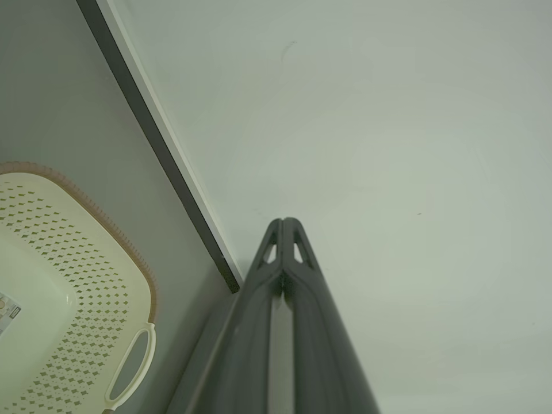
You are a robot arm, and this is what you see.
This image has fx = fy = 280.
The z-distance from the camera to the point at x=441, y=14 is 386 mm.
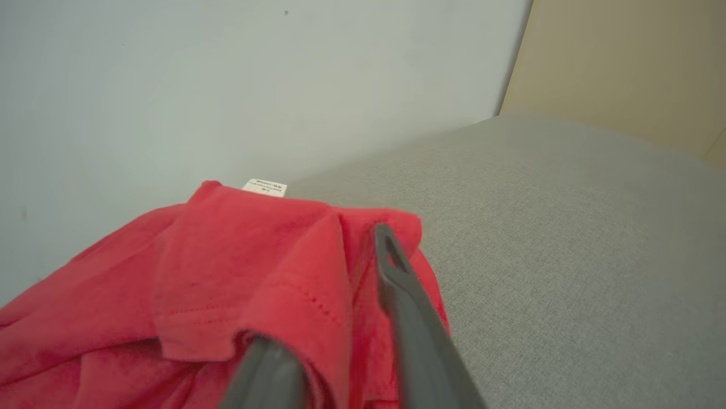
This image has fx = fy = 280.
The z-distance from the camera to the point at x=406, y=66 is 591 mm.
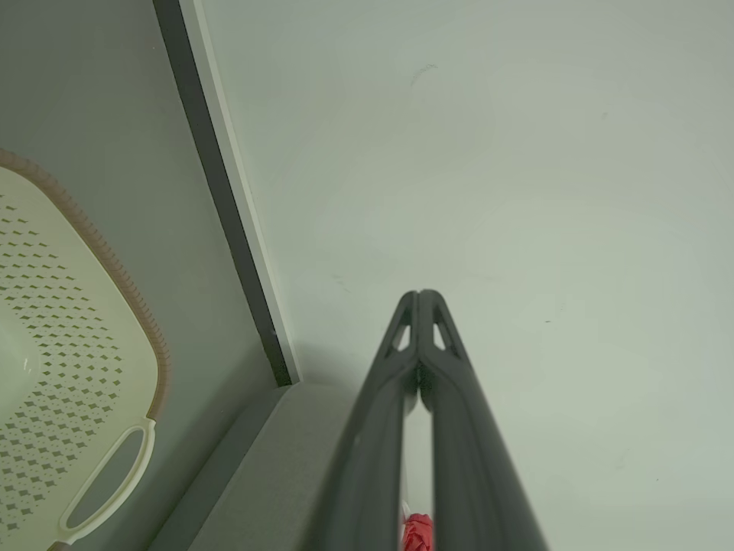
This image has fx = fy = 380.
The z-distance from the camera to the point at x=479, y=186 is 465 mm.
